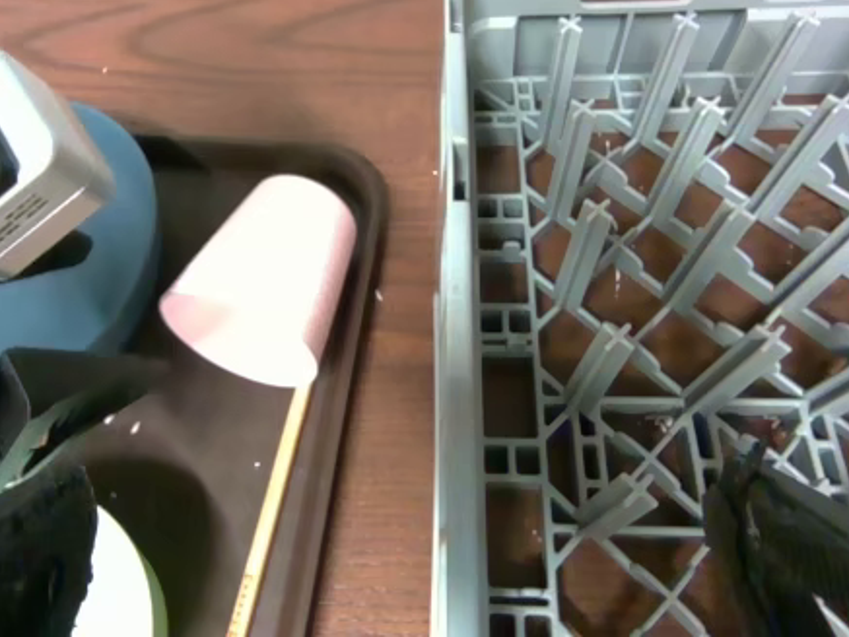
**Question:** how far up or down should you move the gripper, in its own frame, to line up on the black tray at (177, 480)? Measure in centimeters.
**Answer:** down: 13.6 centimeters

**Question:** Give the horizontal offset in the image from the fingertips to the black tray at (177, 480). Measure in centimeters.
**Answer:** left: 10.1 centimeters

